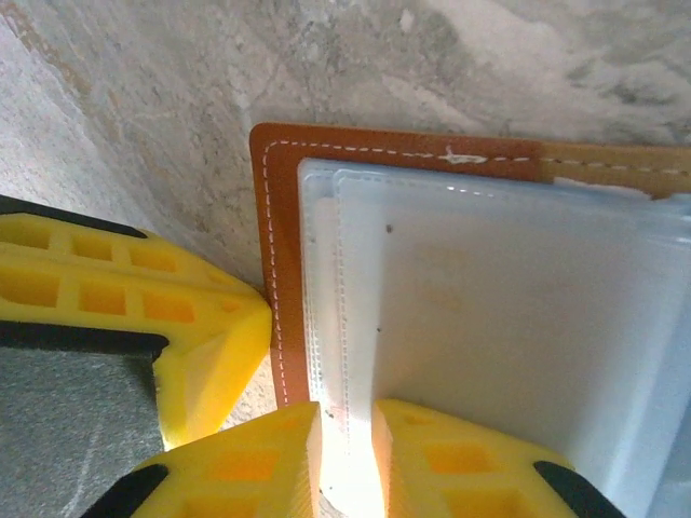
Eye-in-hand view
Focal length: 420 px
Find the distance between the spot at [70, 299] and the camera. Report lengths in mm. No need to be exact. Answer: 73 millimeters
How far is the spot at [36, 38] from where the picture was taken, in mm? No need to be exact. Answer: 125 millimeters
What depth would a depth sensor at the camera report for the spot at [490, 77], in mm? No need to be exact. Answer: 64 millimeters
Tell me the distance from the viewpoint to the spot at [77, 323]. Report lengths in mm. No need to be exact. Answer: 68 millimeters
Tell me the distance from the viewpoint to the spot at [525, 220]. Report lengths in mm. No need to be exact. Answer: 65 millimeters
